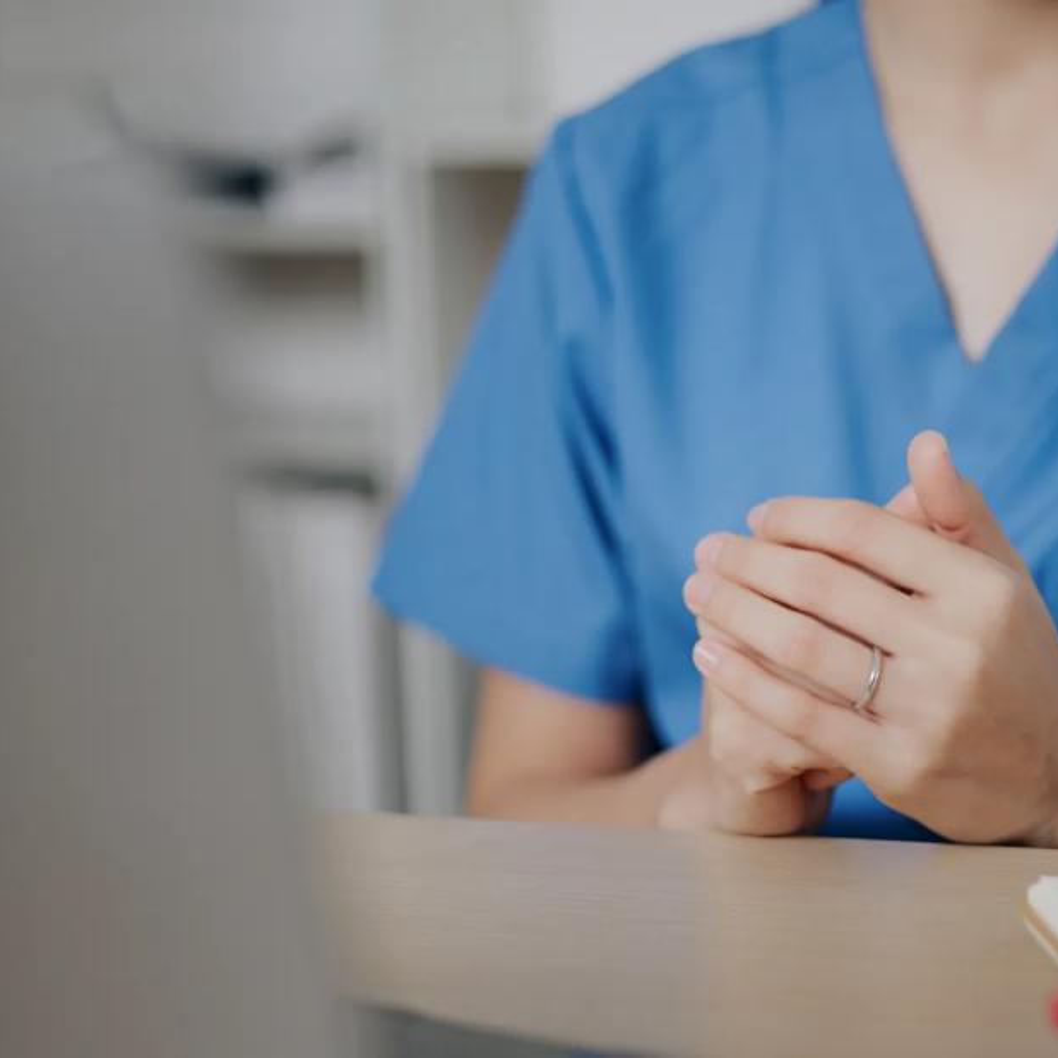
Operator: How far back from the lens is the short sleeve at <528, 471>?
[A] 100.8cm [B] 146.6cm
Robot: [A]
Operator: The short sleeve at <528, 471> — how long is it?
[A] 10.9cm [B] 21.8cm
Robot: [B]
